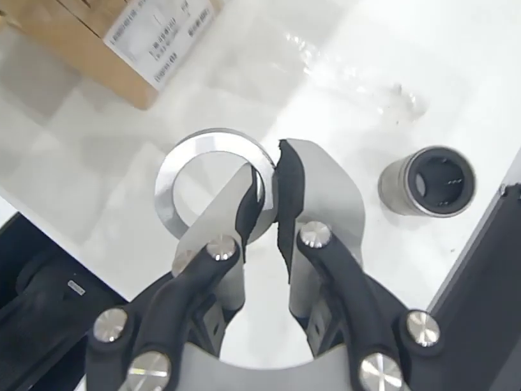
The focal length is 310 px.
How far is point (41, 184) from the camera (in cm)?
31.1
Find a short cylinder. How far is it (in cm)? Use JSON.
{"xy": [427, 183], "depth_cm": 24.9}
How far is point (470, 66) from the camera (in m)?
0.284
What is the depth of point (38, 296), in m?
0.622
